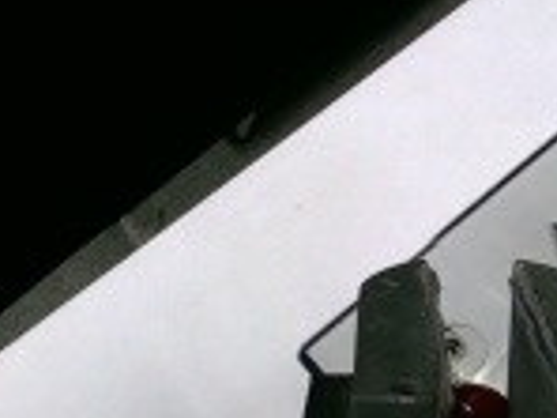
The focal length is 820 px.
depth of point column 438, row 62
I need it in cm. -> Approx. 27.8 cm
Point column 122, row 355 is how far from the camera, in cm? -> Approx. 25.0 cm
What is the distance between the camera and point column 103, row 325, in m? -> Approx. 0.264 m
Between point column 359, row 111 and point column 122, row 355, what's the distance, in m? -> Approx. 0.111 m
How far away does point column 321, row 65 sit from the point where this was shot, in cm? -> Approx. 142.8 cm
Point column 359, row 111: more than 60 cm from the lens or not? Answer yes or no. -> No
